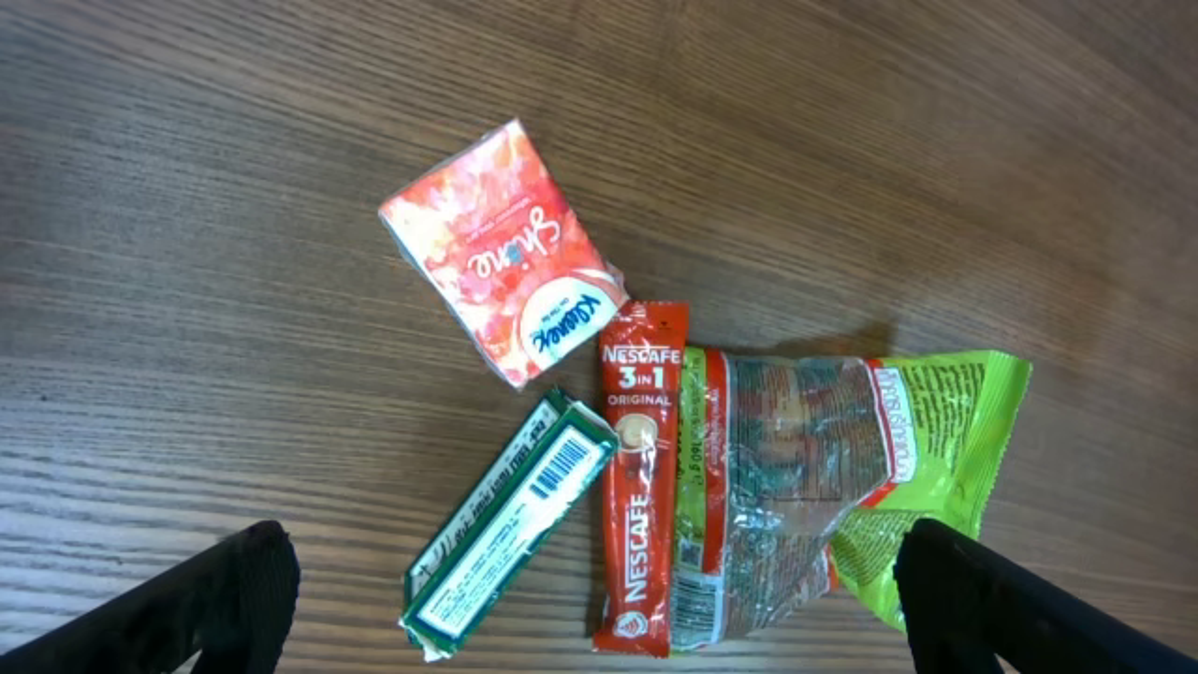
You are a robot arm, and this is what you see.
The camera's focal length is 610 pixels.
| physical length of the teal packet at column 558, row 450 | 0.099 m |
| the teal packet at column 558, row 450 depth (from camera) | 0.210 m |
